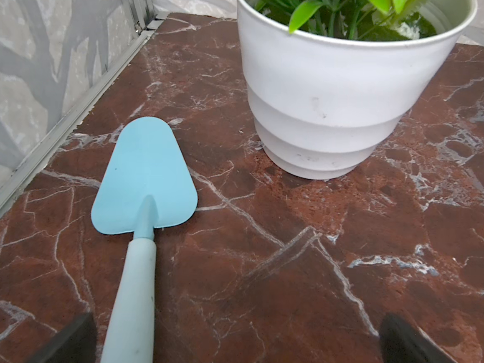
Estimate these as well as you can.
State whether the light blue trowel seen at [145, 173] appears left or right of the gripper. left
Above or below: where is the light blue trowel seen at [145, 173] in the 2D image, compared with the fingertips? above
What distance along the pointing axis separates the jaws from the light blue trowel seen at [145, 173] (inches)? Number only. 4.9
